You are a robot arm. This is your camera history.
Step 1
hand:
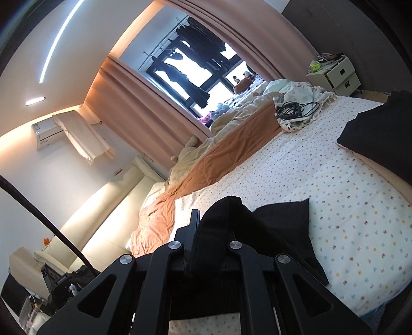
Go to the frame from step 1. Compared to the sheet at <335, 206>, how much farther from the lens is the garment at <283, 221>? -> 0.10 meters
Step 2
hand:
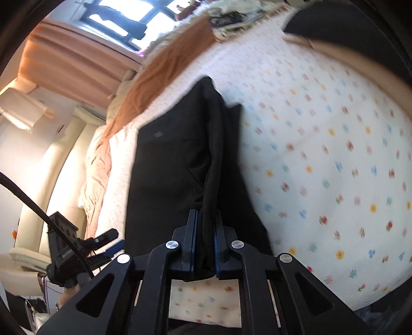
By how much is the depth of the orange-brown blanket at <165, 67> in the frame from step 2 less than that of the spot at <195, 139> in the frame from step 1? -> 1.21 meters
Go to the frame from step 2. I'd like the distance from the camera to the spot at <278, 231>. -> 0.14 meters
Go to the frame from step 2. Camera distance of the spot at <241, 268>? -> 0.06 meters
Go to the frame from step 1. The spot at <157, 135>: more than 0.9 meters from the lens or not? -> Yep
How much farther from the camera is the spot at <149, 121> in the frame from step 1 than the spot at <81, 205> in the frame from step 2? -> 0.83 meters
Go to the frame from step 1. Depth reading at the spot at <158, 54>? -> 1.89 meters
